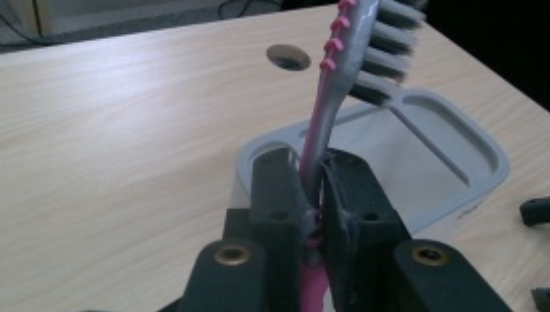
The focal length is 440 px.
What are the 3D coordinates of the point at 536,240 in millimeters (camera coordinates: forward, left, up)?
(367, -217, -70)

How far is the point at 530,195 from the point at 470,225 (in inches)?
3.49

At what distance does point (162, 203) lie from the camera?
1.016ft

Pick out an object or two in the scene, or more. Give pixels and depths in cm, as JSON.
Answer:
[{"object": "bin", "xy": [443, 152], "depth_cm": 23.8}, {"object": "toothbrush", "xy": [336, 75], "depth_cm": 9.6}]

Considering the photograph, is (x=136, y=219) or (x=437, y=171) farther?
(x=136, y=219)

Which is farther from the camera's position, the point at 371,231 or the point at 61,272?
the point at 61,272

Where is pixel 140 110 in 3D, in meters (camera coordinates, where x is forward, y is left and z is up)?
(0.370, 0.114, 0.039)

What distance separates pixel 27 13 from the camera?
4.658 feet

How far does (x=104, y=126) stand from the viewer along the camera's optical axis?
0.348 m

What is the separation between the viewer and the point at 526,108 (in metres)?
0.509

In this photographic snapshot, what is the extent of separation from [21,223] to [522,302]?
35.1 centimetres

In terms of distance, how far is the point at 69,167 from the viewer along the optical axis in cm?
31.4

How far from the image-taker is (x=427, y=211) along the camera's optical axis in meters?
0.204

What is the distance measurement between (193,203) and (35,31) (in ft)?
4.753

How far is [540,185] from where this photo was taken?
0.418 meters

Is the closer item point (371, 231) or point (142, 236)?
point (371, 231)

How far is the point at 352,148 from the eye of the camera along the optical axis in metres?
0.265

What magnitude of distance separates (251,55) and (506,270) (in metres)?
0.306
